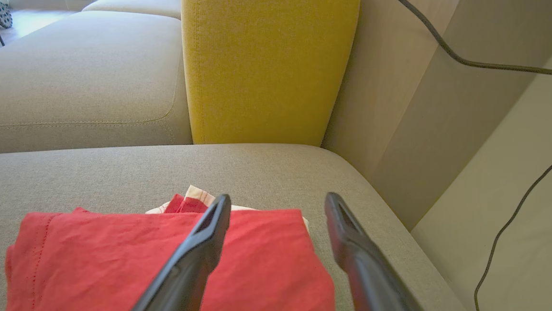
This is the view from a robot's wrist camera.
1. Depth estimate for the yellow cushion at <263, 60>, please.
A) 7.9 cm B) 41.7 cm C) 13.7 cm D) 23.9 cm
B) 41.7 cm
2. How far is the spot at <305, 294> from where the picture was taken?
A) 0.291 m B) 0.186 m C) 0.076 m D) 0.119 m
B) 0.186 m
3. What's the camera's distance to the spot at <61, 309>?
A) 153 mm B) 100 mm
A) 153 mm
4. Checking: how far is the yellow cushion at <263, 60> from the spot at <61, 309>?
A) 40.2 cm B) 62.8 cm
A) 40.2 cm
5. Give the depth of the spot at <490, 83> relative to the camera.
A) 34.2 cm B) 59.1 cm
A) 34.2 cm
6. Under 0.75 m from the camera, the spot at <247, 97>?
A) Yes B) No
A) Yes
